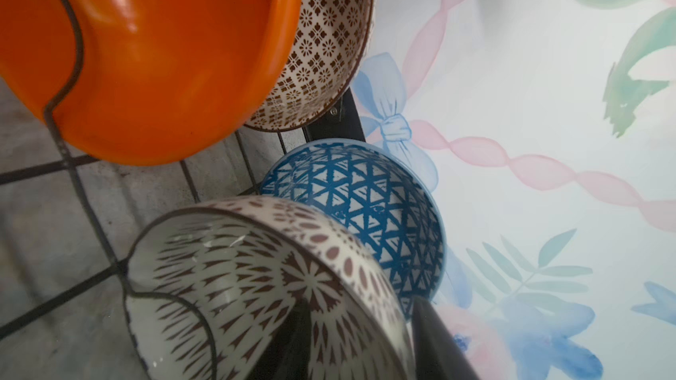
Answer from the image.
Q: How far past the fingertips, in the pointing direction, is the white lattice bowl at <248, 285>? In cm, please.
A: 3.2
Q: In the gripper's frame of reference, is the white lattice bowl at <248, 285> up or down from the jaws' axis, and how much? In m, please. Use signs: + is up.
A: -0.025
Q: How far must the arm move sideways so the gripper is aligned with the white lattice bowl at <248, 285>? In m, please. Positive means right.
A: -0.055
